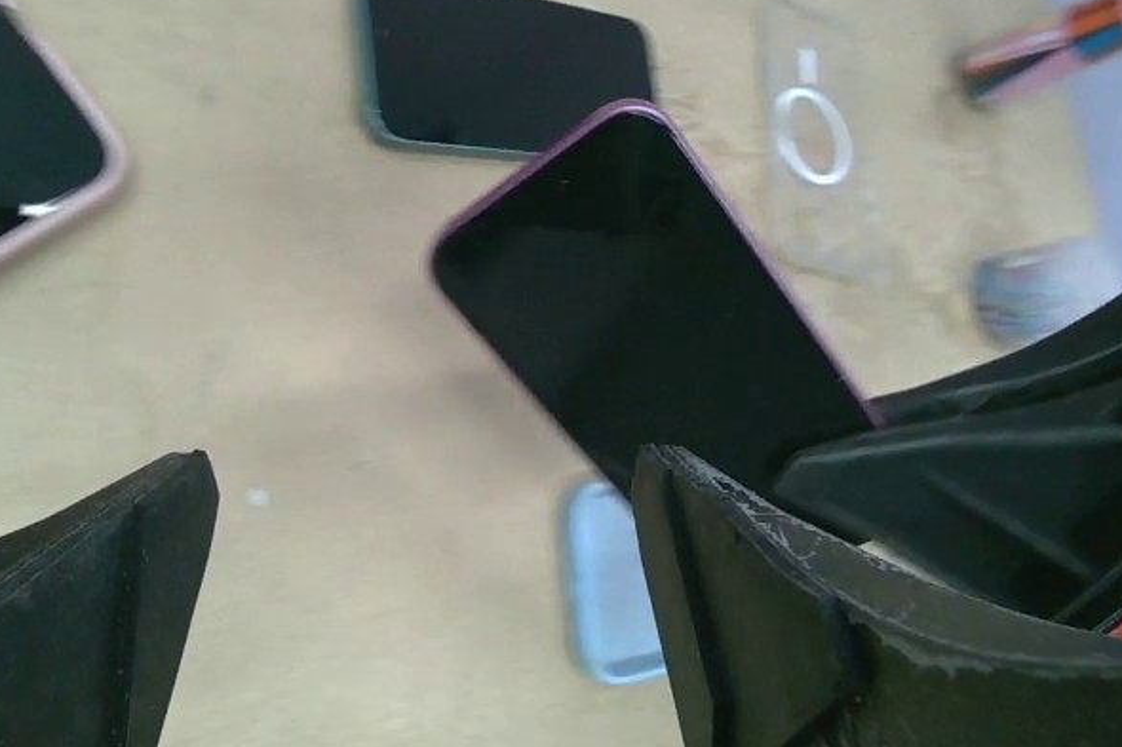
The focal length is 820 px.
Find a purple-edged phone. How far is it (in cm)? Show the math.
Pixel: (601, 268)
Edge pixels: (539, 402), (758, 253)
Size in the image = √((758 - 539)² + (402 - 253)²) = 265 px
Real size ≈ 7.1 cm
Depth = focal length × real size / size in the image = 820 × 7.1 / 265 = 22.0 cm
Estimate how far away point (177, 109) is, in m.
0.27
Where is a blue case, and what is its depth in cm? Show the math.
Pixel: (611, 614)
Edge pixels: (583, 487), (625, 684)
Size in the image = √((625 - 583)² + (684 - 487)²) = 201 px
Real size ≈ 7.7 cm
Depth = focal length × real size / size in the image = 820 × 7.7 / 201 = 31.4 cm
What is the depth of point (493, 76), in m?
0.33
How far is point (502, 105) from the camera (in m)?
0.33
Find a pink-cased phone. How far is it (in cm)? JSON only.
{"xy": [92, 196], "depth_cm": 24.1}
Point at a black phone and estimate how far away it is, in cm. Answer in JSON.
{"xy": [495, 65], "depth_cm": 33.0}
